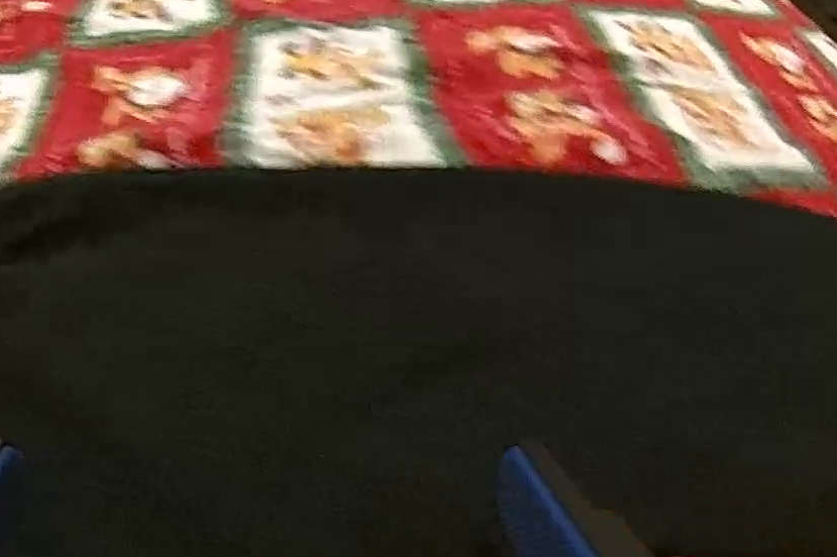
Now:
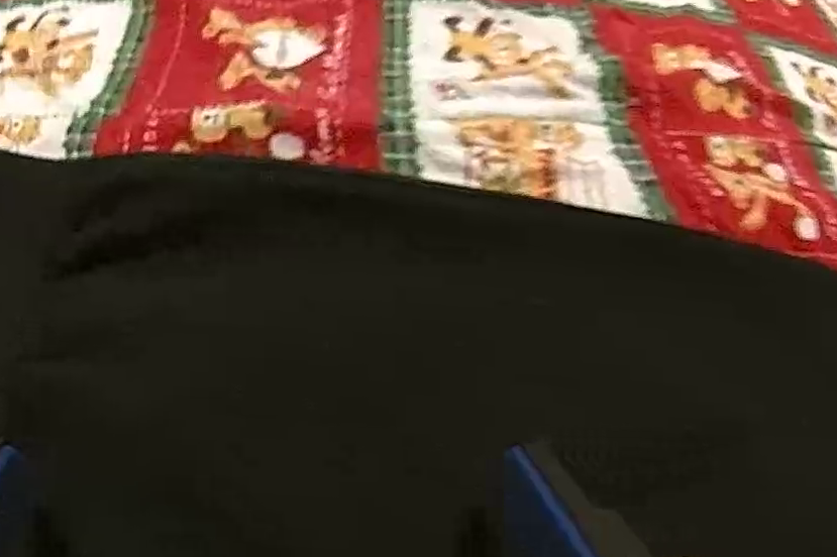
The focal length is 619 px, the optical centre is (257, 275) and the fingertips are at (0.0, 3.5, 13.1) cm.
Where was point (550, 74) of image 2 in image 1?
[367, 73]
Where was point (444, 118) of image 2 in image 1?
[272, 121]
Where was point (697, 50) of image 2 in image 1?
[511, 30]
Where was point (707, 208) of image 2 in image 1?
[501, 150]
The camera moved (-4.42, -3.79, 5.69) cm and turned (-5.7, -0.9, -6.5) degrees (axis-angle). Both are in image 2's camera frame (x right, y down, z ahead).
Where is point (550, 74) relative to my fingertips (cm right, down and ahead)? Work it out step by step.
Match in image 1: (367, 73)
Lens distortion: too large to triangulate
Estimated depth ~ 20.7 cm
Right of the camera ~ 11.1 cm
Down from the camera ~ -7.6 cm
From the fingertips = (right, down, depth) - fingertips = (11.1, -7.6, 20.7) - (0.0, 3.5, 13.1) = (11.1, -11.1, 7.6) cm
Would the fingertips close on that exact spot? no
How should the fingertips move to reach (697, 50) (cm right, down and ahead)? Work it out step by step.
Match in image 1: (511, 30)
Lens distortion: too large to triangulate
Estimated depth ~ 21.1 cm
Right of the camera ~ 19.6 cm
Down from the camera ~ -10.0 cm
From the fingertips = (right, down, depth) - fingertips = (19.6, -10.0, 21.1) - (0.0, 3.5, 13.1) = (19.6, -13.5, 8.0) cm
Would the fingertips close on that exact spot? no
